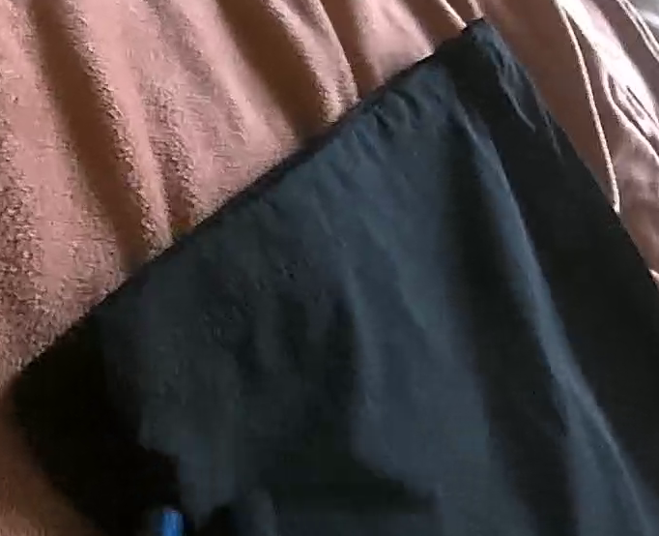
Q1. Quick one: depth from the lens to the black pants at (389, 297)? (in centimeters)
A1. 15.8 centimeters

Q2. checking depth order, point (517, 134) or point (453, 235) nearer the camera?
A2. Point (453, 235)

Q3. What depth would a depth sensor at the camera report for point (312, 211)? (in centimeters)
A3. 15.0 centimeters

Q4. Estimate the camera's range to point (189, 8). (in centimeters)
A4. 16.7 centimeters

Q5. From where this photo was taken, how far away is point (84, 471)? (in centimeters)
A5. 9.5 centimeters

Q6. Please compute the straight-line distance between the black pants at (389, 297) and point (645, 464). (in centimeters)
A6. 16.3 centimeters

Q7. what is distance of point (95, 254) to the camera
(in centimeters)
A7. 11.5 centimeters

